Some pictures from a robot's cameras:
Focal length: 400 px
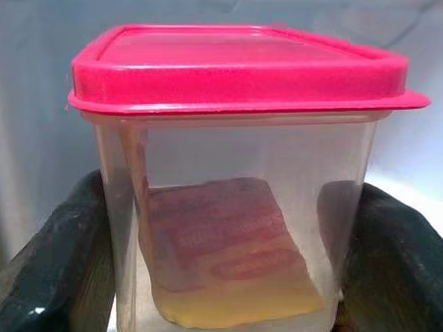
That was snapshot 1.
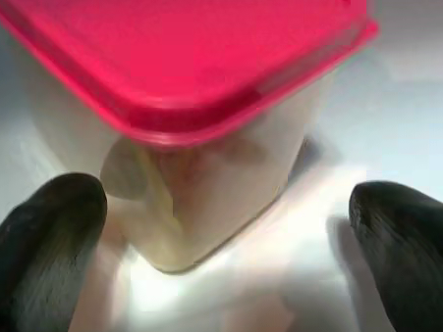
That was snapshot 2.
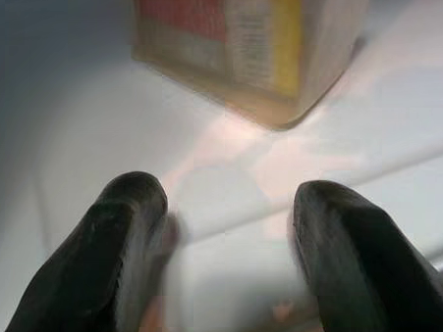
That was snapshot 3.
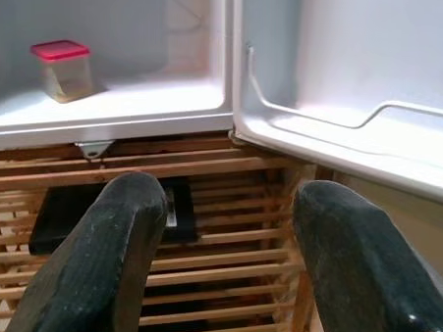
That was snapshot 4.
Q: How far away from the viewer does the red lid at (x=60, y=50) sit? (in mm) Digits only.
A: 526
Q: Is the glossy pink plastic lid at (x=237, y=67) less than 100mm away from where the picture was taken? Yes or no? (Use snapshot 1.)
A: yes
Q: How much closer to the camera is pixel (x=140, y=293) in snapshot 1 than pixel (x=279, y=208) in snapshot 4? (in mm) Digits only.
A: 659
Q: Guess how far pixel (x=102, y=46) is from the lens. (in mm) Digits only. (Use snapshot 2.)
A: 79
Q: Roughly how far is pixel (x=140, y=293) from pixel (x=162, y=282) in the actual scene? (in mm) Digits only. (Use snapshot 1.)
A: 6
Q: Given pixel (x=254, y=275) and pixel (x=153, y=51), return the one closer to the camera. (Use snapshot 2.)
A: pixel (x=153, y=51)
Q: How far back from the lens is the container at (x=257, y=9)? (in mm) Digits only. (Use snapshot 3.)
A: 115
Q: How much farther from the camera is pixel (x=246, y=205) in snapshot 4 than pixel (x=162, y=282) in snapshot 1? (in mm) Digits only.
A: 627
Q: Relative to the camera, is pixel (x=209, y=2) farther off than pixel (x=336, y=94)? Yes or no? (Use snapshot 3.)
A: no
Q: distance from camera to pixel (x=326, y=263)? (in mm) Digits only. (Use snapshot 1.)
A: 92
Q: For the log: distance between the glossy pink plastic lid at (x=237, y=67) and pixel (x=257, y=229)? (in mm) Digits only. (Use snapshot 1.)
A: 39
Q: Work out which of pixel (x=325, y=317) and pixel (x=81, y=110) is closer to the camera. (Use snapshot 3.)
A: pixel (x=325, y=317)
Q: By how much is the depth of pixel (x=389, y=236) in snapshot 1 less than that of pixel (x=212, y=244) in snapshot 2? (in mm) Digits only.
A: 46
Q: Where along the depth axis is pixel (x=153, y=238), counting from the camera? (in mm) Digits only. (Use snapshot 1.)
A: 85
